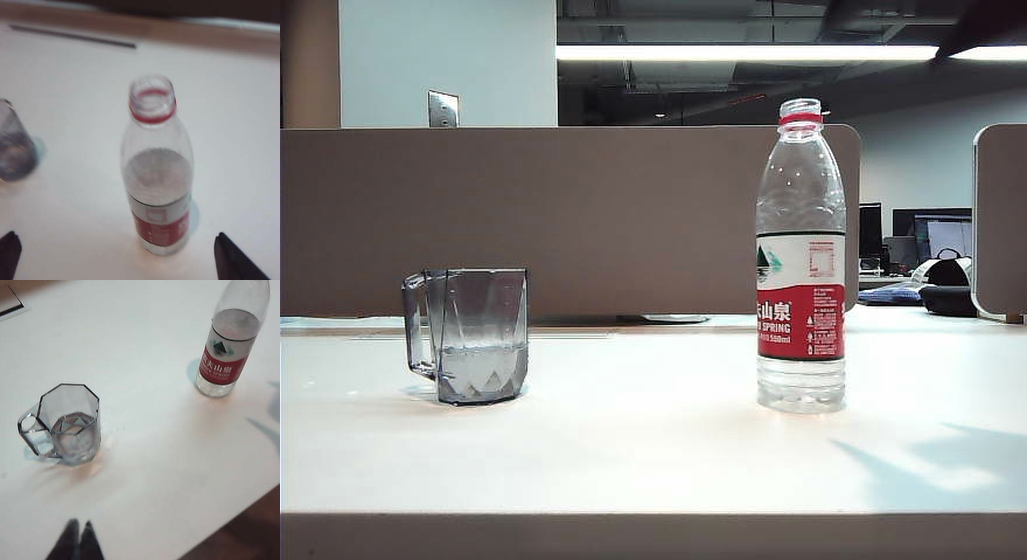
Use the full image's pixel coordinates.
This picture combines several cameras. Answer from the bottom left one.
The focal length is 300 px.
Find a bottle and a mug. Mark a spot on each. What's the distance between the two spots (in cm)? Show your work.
Bottle: at (232, 328), depth: about 39.1 cm
Mug: at (66, 424), depth: about 46.5 cm
Gap across the image: about 25.9 cm
Depth gap = 46.5 - 39.1 = 7.4 cm
Straight-line distance = sqrt(gap across the image^2 + depth gap^2) = sqrt(25.9^2 + 7.4^2) = 26.9 cm
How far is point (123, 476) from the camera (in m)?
0.438
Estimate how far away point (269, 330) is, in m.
0.587
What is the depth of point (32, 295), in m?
0.684
